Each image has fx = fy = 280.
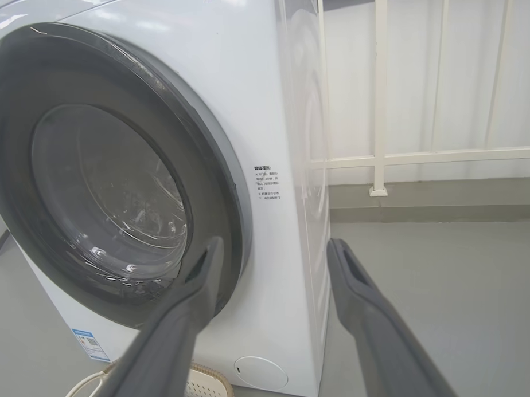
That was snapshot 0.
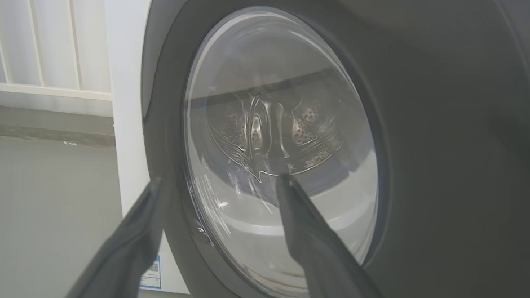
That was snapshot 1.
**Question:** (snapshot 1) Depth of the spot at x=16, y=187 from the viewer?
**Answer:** 35.5 inches.

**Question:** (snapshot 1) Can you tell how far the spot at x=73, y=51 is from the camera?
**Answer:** 47.0 inches.

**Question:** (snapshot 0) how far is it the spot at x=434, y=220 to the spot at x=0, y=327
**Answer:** 63.8 inches.

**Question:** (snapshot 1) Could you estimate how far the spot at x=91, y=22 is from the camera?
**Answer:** 46.1 inches.

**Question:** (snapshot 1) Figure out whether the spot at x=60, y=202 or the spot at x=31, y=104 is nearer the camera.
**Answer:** The spot at x=60, y=202.

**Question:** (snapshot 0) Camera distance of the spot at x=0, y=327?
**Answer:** 36.0 inches.

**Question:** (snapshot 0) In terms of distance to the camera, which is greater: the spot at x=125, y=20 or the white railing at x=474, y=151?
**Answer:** The white railing at x=474, y=151.

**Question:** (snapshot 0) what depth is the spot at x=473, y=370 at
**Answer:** 21.2 inches.

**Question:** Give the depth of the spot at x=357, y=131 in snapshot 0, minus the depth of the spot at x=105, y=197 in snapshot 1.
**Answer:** 8.9 inches.

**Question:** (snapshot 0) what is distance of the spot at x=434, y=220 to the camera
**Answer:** 42.4 inches.

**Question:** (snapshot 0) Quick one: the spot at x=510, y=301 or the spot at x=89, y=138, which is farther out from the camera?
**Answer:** The spot at x=510, y=301.

